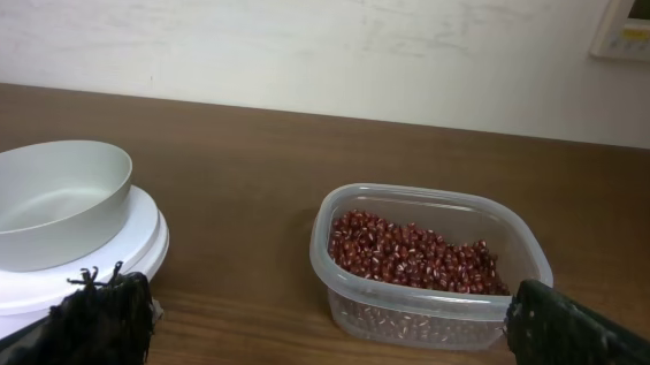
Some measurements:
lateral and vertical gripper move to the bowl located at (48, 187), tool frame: Left: 25 centimetres, down: 8 centimetres.
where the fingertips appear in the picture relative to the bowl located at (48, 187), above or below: Below.
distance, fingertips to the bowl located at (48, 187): 33 centimetres.
